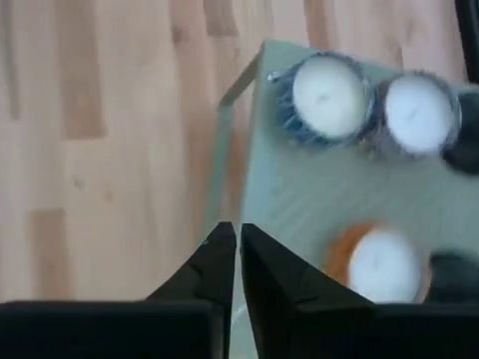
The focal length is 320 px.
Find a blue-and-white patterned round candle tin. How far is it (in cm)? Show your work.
Location: (324, 89)
Edges: (279, 101), (373, 96)
Apparent size = √((373 - 279)² + (101 - 96)²) = 94 px
True size ≈ 6.6 cm
Distance = focal length · true size / apparent size = 320 · 6.6 / 94 = 22.5 cm
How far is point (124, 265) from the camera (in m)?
0.353
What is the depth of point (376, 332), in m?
0.035
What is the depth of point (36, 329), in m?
0.035
